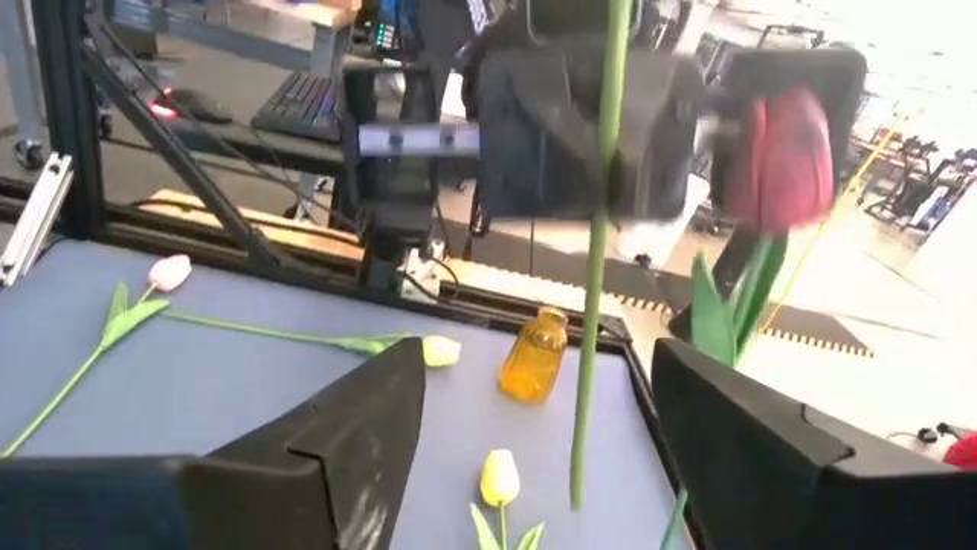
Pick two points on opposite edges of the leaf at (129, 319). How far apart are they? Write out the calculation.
Actual span ≈ 6.7 cm
Edge pixels: (102, 339), (158, 299)
Span in pixels = sqrt((158 - 102)^2 + (339 - 299)^2) = 69 px
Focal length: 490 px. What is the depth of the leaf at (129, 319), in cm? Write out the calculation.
Depth = focal length * actual span / span in pixels = 490 * 6.7 / 69 = 47.6 cm
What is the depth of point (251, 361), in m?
0.513
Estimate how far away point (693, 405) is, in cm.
8.8
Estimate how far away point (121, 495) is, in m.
0.034
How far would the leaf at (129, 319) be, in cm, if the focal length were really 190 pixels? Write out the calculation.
Depth = focal length * actual span / span in pixels = 190 * 6.7 / 69 = 18.4 cm
